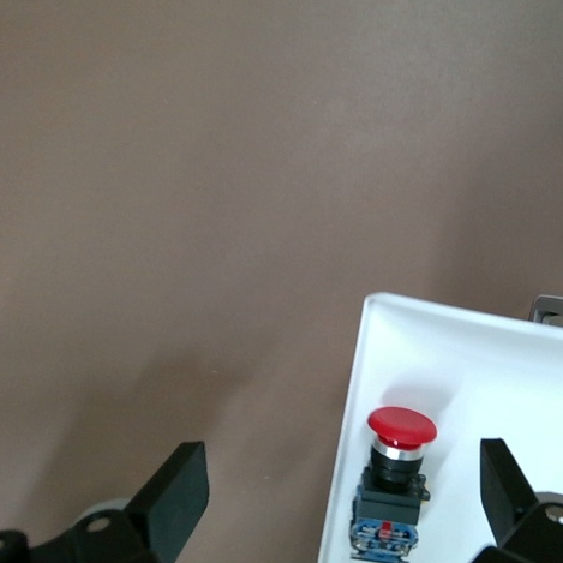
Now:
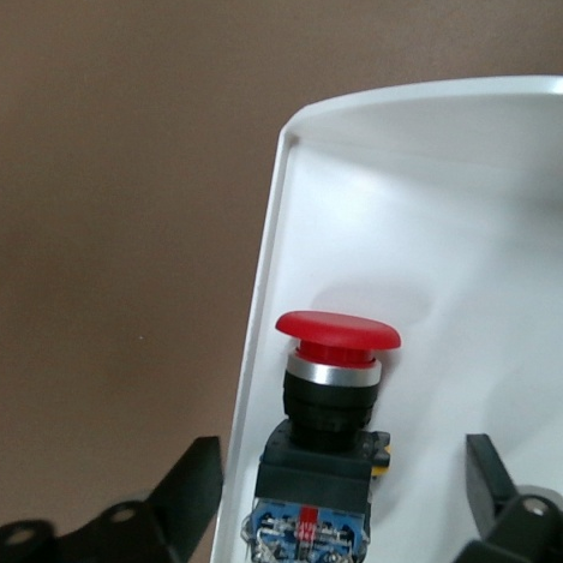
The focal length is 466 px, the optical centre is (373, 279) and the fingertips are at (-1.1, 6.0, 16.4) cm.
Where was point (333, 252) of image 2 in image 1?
[392, 370]
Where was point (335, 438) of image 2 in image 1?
[399, 485]
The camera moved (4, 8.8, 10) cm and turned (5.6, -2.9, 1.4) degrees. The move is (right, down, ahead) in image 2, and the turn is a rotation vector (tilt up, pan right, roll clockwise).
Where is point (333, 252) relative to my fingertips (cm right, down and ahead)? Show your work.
Match in image 1: (392, 370)
Lens distortion: small
With the camera's turn undone = (392, 370) rotated by (-5.6, 2.9, -1.4) degrees = (419, 418)
Shift in y = 418 - 252 = 166 px
Pixels from centre = 418 - 279 = 139 px
Depth = (focal length * move down - pixels from centre * move ahead) / shift = (466 * 8.8 - 139 * 10) / 166 = (4100.8 - 1390) / 166 = 2710.8 / 166 = 16.3 cm
Right of the camera = (x - centre x) * depth / focal length = (333 - 373) * 16.3 / 466 = -1.4 cm
Down from the camera = (y - centre y) * depth / focal length = (252 - 279) * 16.3 / 466 = -0.9 cm
Offset = (right, down, depth) - fingertips = (-1.4, -0.9, 16.3) - (-1.1, 6.0, 16.4) = (-0.3, -6.9, -0.1) cm
Would the fingertips close on that exact spot? no
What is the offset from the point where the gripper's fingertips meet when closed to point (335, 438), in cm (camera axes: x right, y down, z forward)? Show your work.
Match in image 1: (399, 485)
Lens distortion: small
With the camera's turn undone = (399, 485) rotated by (-5.6, 2.9, -1.4) degrees = (431, 542)
Shift in y = 542 - 438 = 104 px
Pixels from centre = 542 - 279 = 263 px
Depth = (focal length * move down - pixels from centre * move ahead) / shift = (466 * 8.8 - 263 * 10) / 104 = (4100.8 - 2630) / 104 = 1470.8 / 104 = 14.1 cm
Right of the camera = (x - centre x) * depth / focal length = (335 - 373) * 14.1 / 466 = -1.1 cm
Down from the camera = (y - centre y) * depth / focal length = (438 - 279) * 14.1 / 466 = 4.8 cm
Offset = (right, down, depth) - fingertips = (-1.1, 4.8, 14.1) - (-1.1, 6.0, 16.4) = (0.0, -1.2, -2.3) cm
Would the fingertips close on that exact spot? maybe
